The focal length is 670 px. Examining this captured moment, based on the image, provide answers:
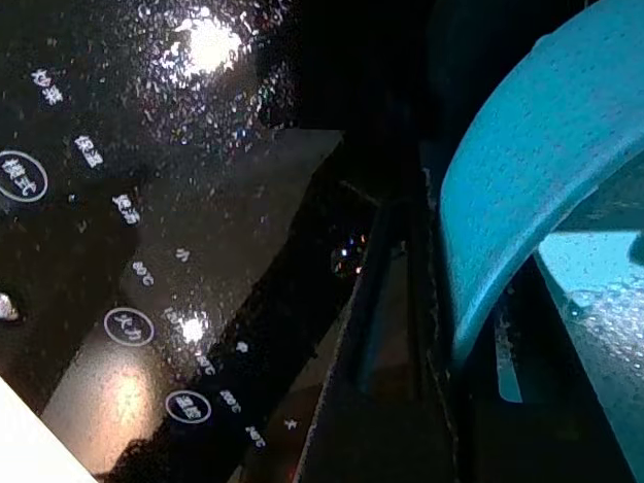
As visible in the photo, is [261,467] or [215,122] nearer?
[215,122]

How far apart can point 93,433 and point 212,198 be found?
0.10m

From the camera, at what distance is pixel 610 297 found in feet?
0.56

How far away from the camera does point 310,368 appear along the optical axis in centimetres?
19.2

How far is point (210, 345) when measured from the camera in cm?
19.1

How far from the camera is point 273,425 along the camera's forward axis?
0.21m

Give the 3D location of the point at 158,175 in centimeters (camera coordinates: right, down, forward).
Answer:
(-3.9, -1.6, 16.3)

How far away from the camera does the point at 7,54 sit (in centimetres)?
15.0

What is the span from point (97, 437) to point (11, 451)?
33mm

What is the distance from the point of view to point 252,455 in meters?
0.21

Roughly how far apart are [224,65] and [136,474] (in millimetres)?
145

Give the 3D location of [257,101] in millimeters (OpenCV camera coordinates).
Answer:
(-14, -31, 149)

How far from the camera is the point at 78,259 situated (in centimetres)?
17.9

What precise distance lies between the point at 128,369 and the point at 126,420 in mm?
22

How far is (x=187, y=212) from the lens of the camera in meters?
0.17

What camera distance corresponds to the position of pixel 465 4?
133 millimetres

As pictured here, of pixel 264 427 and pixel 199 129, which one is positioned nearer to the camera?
pixel 199 129

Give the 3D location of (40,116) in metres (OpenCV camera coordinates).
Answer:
(-0.064, -0.029, 0.158)

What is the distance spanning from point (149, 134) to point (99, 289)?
5.1 cm

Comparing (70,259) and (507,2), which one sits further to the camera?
(70,259)

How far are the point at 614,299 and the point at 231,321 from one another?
0.10 meters
